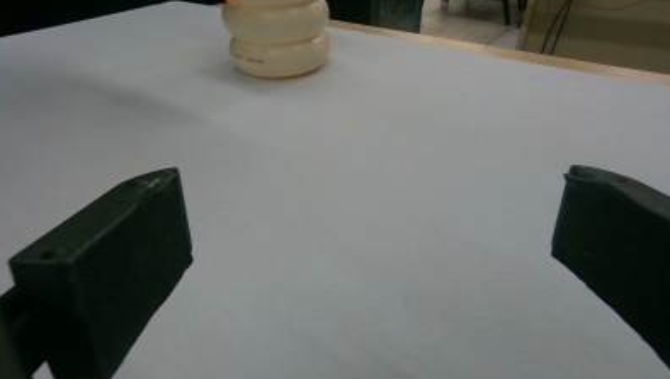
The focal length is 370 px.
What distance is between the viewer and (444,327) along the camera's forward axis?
151 millimetres

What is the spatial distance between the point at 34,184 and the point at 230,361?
0.193m

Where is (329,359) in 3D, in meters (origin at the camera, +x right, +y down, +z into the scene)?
(-0.002, 0.066, 0.143)

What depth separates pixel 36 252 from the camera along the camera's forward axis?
0.057 m

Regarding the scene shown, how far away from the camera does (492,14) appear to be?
3.223 meters

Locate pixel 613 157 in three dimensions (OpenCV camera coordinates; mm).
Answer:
(187, -22, 241)

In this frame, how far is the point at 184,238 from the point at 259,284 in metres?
0.090

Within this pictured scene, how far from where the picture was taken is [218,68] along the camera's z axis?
39.3cm

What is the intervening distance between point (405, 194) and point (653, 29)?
1424 mm

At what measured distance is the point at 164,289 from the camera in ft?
0.266

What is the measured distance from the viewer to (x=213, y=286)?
6.82 inches

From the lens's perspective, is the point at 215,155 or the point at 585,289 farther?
the point at 215,155

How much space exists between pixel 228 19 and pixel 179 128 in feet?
0.397

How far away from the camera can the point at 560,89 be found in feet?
1.078

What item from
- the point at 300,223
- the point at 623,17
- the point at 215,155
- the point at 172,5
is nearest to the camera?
the point at 300,223

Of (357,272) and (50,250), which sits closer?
(50,250)

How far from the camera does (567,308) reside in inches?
6.09
